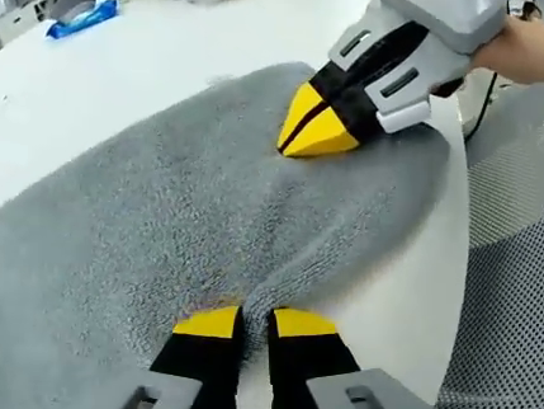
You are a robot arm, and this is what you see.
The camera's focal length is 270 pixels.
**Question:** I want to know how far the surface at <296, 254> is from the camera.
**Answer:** ~14.1 cm.

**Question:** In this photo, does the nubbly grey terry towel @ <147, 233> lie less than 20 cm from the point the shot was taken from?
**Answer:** Yes.

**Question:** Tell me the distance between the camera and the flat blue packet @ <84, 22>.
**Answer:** ~35.6 cm.

